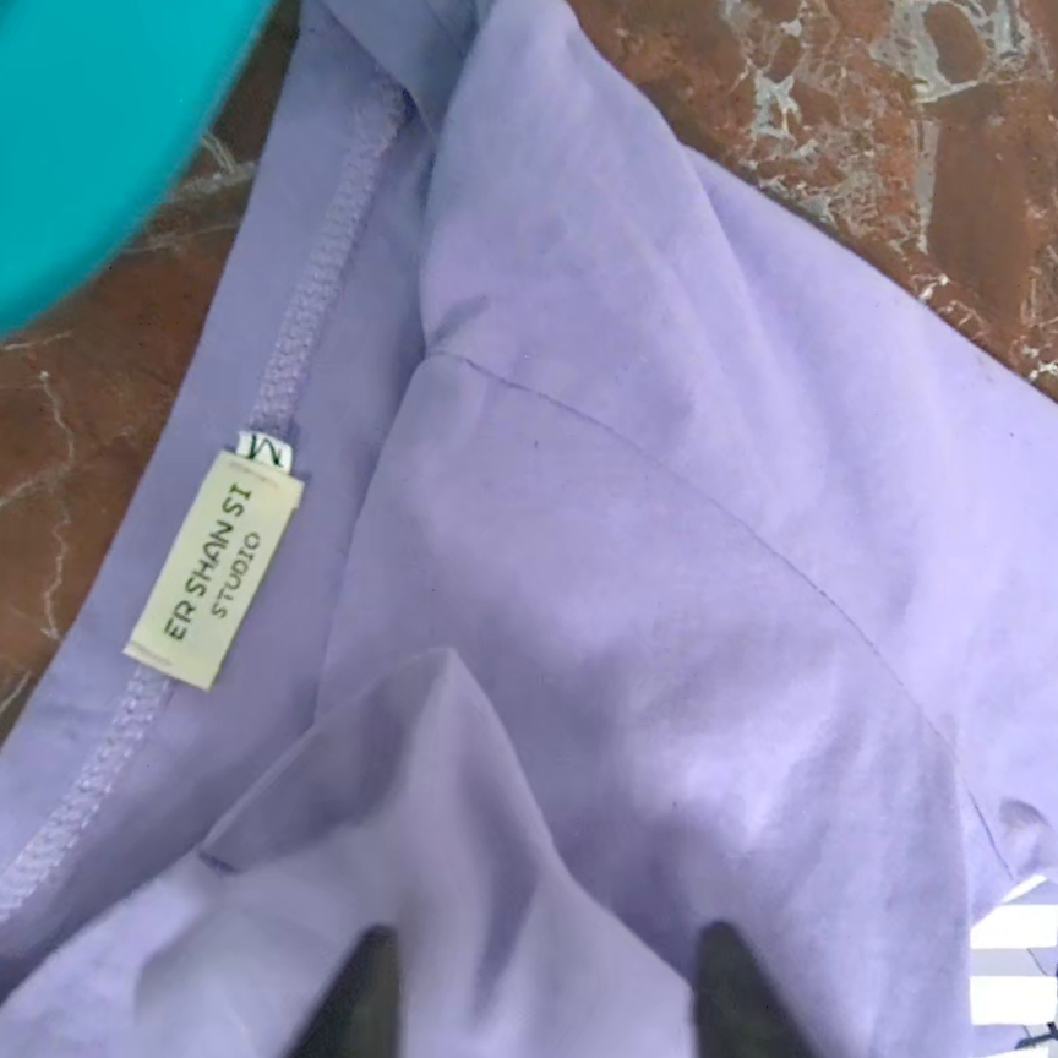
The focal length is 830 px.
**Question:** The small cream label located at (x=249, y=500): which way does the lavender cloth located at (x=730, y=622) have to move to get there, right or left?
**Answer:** left

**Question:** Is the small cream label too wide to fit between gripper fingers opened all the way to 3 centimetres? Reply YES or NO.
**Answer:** NO

